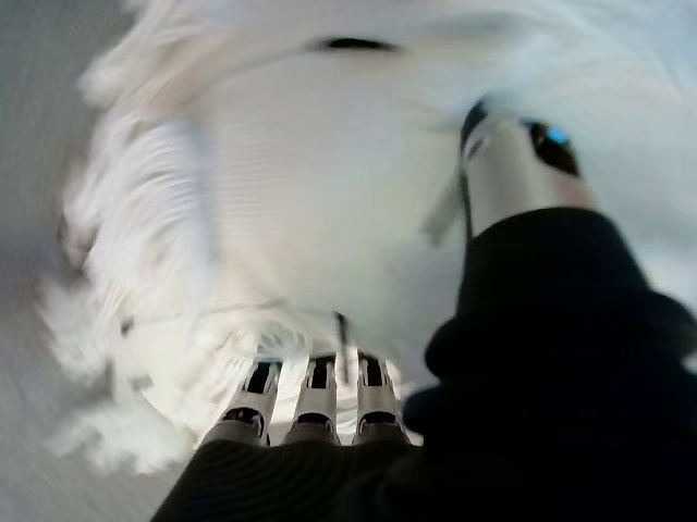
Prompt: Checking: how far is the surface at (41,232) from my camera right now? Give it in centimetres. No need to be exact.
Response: From the look of it, the surface at (41,232) is 23 cm from the camera.

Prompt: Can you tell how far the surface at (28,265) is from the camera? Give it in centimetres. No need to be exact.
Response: The estimated depth of the surface at (28,265) from the camera is 23 cm.

